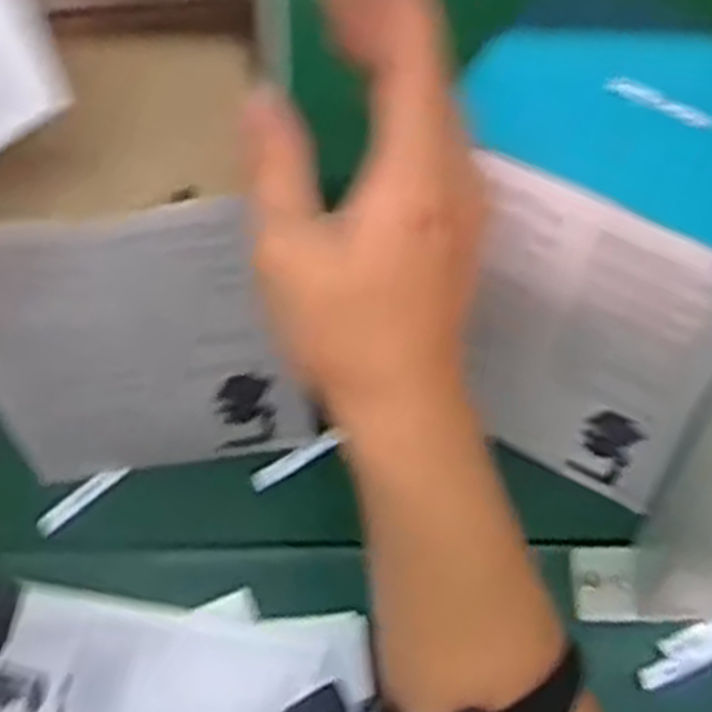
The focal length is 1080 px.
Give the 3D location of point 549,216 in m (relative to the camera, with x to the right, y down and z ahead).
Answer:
(0.079, -0.057, 0.437)

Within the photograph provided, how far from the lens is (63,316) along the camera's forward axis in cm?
46.7

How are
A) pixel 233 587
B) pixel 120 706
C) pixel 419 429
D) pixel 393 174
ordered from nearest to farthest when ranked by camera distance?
pixel 393 174
pixel 419 429
pixel 120 706
pixel 233 587

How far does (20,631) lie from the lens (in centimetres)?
53.6

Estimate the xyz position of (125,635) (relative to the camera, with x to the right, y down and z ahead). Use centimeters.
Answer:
(-11.1, 13.6, 53.1)

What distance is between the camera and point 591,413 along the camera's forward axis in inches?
21.67

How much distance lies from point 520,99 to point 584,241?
67 millimetres

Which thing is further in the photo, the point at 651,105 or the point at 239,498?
the point at 239,498

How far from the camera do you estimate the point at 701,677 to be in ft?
1.78

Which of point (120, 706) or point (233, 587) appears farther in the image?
point (233, 587)

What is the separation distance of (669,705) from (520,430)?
0.16 metres

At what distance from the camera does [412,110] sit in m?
0.36

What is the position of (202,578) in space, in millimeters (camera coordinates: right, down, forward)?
(-81, 118, 579)

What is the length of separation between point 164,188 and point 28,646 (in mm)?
239

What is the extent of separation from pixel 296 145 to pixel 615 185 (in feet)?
0.44

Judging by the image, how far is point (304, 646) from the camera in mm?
532

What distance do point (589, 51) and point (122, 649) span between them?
35.3 cm

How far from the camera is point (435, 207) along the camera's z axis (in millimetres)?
358

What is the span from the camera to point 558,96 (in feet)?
1.47

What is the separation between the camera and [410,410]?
15.18 inches

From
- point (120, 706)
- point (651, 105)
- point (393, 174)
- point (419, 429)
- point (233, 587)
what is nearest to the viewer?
point (393, 174)

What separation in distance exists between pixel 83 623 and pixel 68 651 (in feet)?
0.05

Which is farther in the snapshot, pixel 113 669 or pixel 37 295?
pixel 113 669
